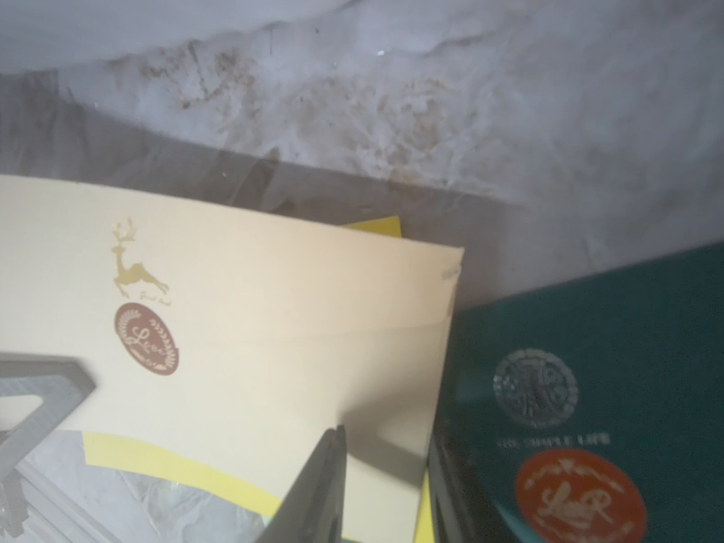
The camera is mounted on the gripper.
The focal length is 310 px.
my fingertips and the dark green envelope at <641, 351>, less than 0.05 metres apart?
No.

